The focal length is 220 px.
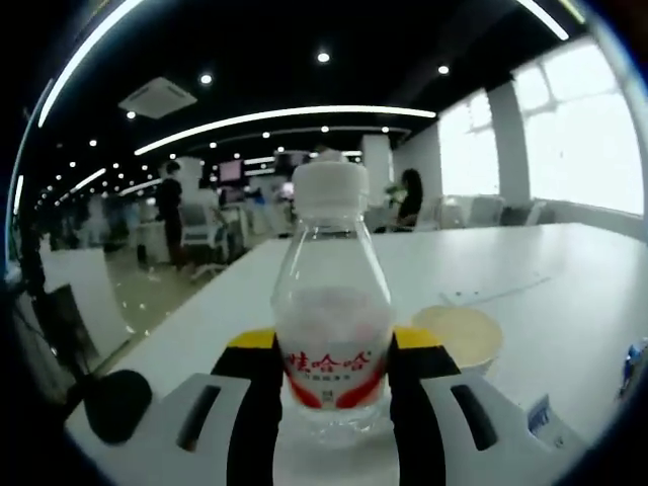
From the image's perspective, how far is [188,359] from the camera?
0.176 meters

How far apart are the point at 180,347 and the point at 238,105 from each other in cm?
405.7

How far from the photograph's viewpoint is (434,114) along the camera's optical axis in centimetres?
348.1

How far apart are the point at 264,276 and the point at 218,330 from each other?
0.211 meters

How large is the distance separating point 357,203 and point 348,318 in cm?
4.5

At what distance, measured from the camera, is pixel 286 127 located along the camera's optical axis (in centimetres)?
438.0

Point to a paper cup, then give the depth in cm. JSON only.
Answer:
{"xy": [462, 338], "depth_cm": 11.1}

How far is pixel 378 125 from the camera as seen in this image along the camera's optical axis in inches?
181.21

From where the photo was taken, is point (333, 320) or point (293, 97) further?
point (293, 97)

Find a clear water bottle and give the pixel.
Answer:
(332,304)

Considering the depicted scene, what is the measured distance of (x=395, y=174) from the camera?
17.821 feet

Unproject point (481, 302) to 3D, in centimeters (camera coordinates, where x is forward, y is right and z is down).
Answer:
(26.8, 23.4, 10.2)

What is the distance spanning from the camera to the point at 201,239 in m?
2.200

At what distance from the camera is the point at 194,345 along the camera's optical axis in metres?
0.204

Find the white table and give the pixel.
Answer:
[527,284]

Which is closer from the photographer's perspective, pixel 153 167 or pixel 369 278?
pixel 369 278

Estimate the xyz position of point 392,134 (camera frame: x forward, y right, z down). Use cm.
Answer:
(526.0, 163.5, -282.7)

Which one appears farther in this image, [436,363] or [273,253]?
[273,253]

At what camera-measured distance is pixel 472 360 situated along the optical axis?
8.8 centimetres

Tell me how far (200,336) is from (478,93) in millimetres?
4044
